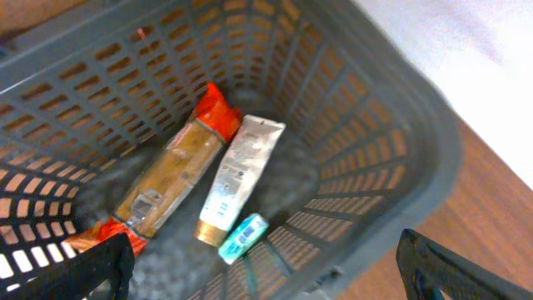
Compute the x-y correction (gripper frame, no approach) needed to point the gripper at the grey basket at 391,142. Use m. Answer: It's 0.117 m to the right and 0.033 m down.
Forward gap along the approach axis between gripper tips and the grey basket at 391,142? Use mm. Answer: 161 mm.
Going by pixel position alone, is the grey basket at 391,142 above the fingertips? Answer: Yes.
